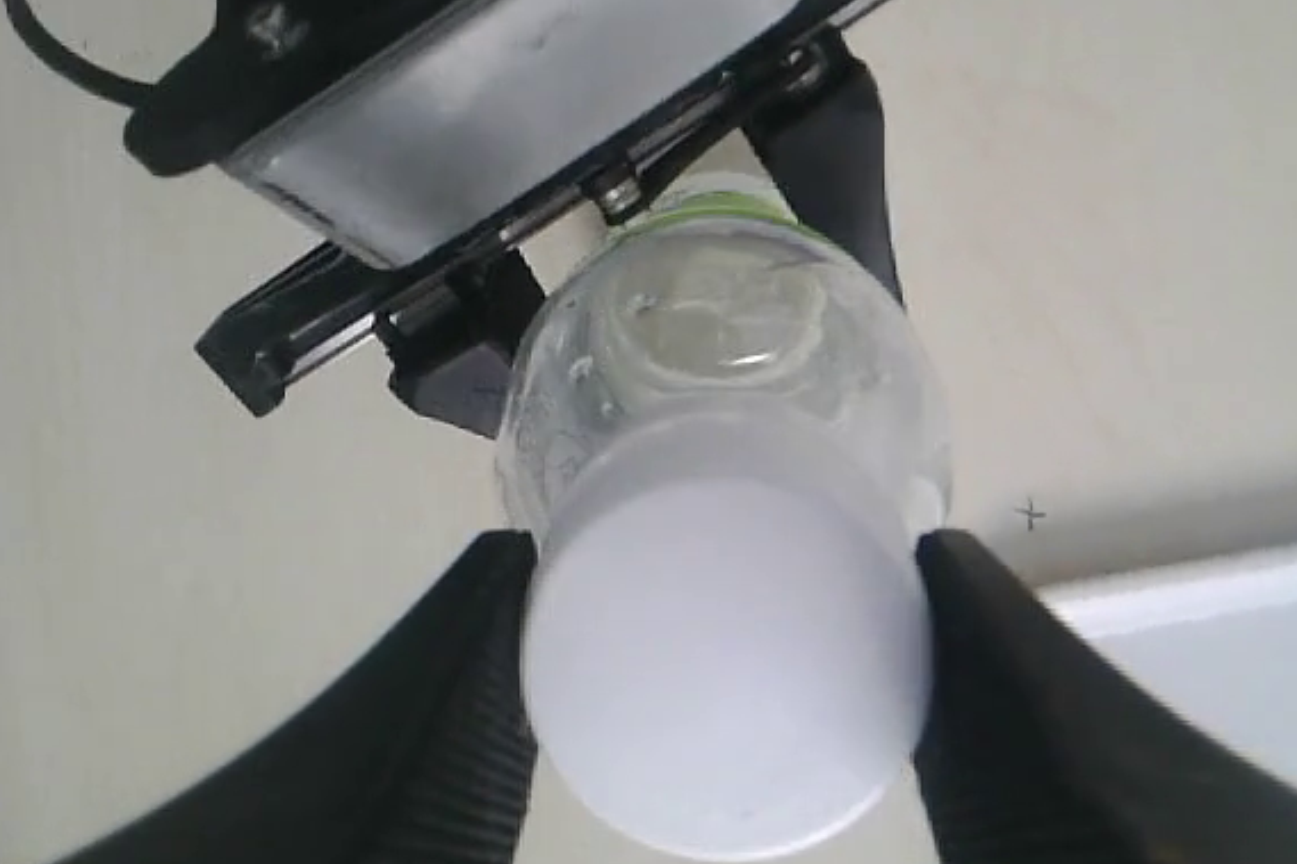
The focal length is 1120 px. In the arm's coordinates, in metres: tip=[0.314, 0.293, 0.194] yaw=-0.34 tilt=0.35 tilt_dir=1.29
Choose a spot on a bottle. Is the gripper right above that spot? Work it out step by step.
Bottle: pixel (726, 450)
Spot straight below the gripper: (723, 409)
Offset right in the image ≈ -0.001 m
Offset up in the image ≈ 0.020 m, ignoring height (the point only appears below the landing spot because of the viewpoint)
Image right, in the arm's axes = (cos(yaw), sin(yaw)) = (cos(-0.34), sin(-0.34)) = (0.943, -0.333)
Image up, in the arm's axes = (-sin(yaw), cos(yaw)) = (0.333, 0.943)
Move = offset right × image right + offset up × image up = -0.001 × (0.943, -0.333) + 0.020 × (0.333, 0.943) = (0.006, 0.019) m
Goal = tip + move = (0.314, 0.293) + (0.006, 0.019) = (0.320, 0.312) m
Length of the move = √(0.006² + 0.019²) = 0.01992 m
Lined up (within 0.02 m)? 0.01992 < 0.02, so yes
